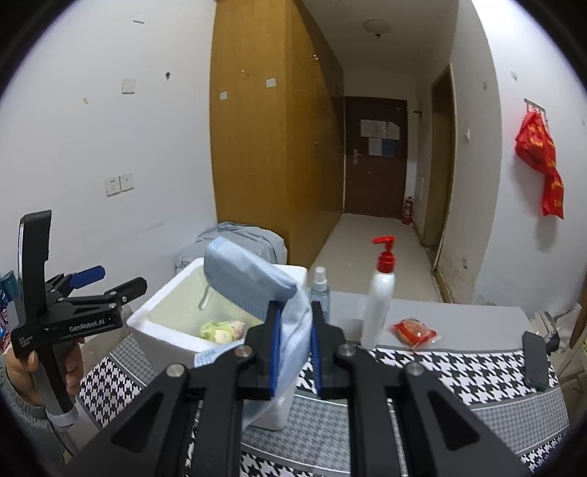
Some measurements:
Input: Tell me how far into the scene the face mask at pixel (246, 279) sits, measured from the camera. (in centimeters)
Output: About 12.6 centimeters.
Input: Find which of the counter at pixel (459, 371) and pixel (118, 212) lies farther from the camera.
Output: Pixel (118, 212).
